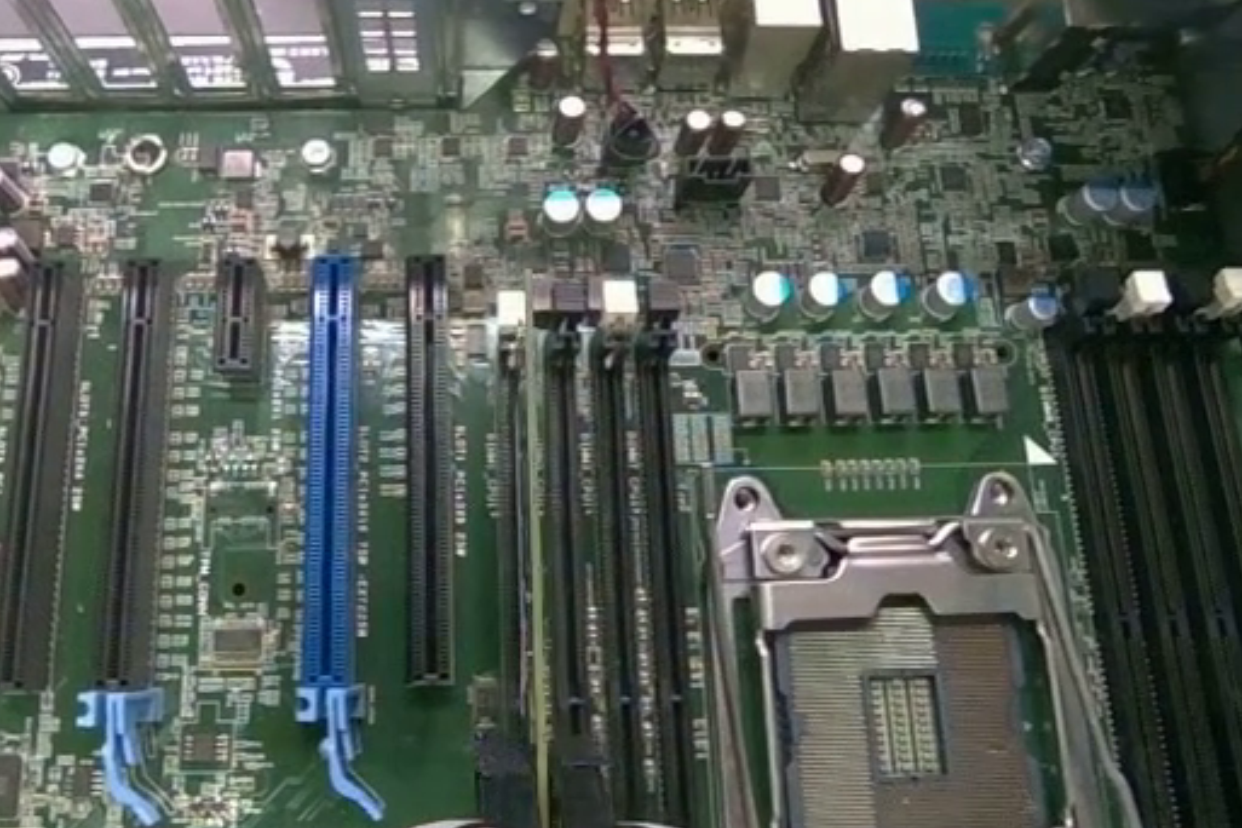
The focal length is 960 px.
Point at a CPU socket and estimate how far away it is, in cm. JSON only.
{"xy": [906, 708], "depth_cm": 19.2}
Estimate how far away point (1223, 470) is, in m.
0.205
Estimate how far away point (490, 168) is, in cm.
22.4
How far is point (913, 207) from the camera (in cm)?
22.4
